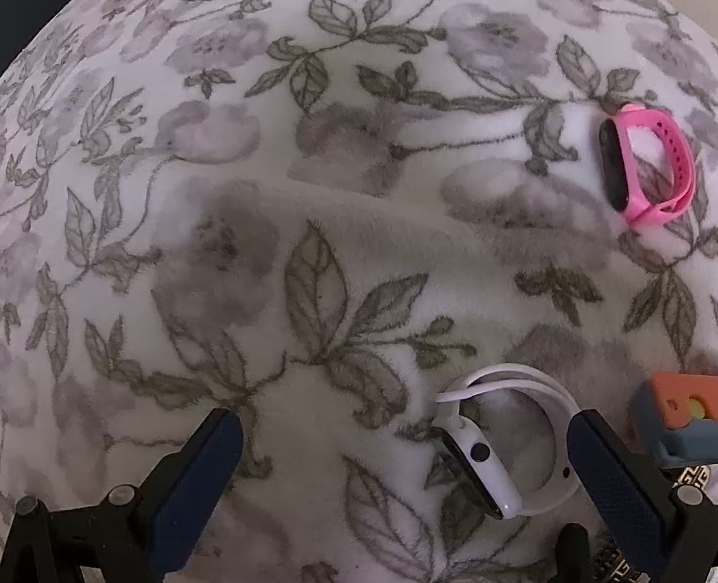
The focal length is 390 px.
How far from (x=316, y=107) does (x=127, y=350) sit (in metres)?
0.143

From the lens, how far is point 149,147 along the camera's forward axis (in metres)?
0.181

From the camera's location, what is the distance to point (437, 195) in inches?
6.07

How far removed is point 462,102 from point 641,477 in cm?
16.8

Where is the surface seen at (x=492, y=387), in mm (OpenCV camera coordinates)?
(44, 32, 120)

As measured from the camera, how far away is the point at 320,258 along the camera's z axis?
5.90 inches

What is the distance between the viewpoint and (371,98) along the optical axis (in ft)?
0.560

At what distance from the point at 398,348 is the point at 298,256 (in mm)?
53

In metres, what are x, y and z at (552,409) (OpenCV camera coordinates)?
(0.070, 0.044, 0.125)

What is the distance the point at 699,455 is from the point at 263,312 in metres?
0.176

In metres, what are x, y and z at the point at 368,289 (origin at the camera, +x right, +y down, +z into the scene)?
(0.004, -0.001, 0.147)

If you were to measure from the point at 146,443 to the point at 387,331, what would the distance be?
4.55 inches

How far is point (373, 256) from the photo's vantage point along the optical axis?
14.8 cm

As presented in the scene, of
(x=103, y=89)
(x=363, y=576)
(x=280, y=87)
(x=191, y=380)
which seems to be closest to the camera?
(x=363, y=576)

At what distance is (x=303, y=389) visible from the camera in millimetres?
141

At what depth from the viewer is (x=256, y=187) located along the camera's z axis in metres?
0.154

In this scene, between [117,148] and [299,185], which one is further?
[117,148]

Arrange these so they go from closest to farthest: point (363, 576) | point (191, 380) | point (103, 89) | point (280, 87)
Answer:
point (363, 576) → point (191, 380) → point (280, 87) → point (103, 89)

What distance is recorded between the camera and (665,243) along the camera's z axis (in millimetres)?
137

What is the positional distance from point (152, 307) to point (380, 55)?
0.547ft

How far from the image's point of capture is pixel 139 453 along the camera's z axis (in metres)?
0.142

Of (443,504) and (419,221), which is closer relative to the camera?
(443,504)

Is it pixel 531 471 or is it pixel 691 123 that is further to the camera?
pixel 691 123
